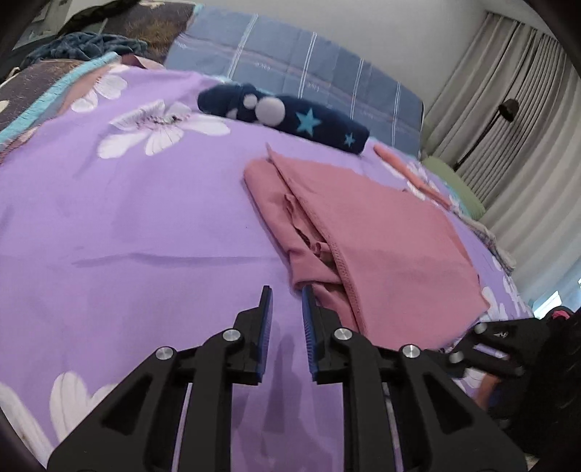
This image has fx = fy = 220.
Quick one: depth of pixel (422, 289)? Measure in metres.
0.209

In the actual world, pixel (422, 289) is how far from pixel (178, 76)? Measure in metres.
0.682

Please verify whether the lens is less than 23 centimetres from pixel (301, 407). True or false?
true

